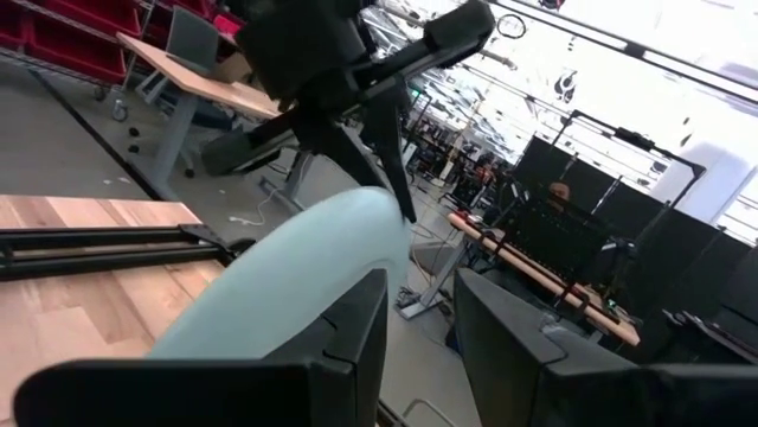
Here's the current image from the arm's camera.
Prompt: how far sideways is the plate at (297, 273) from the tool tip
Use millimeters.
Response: My estimate is 42 mm to the left.

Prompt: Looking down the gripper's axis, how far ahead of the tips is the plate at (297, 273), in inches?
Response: About 1.3 in.

